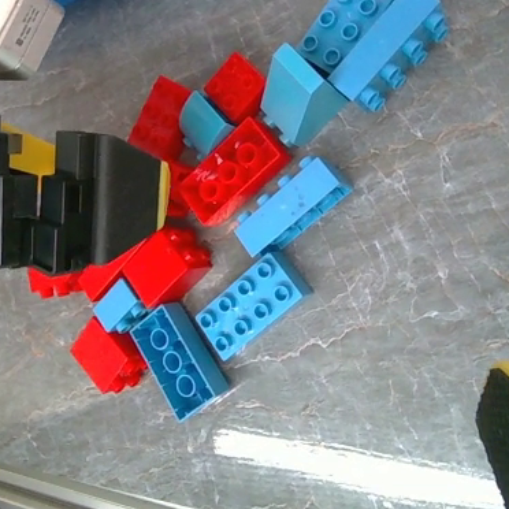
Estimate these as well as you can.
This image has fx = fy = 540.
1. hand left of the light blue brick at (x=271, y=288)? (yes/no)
Yes.
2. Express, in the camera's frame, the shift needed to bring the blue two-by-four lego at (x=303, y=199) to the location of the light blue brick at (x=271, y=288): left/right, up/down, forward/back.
Left: 0.015 m, down: 0.050 m and forward: 0.017 m.
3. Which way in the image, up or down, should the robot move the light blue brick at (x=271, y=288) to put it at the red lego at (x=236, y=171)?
Up.
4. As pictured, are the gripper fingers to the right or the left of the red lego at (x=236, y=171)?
Left.
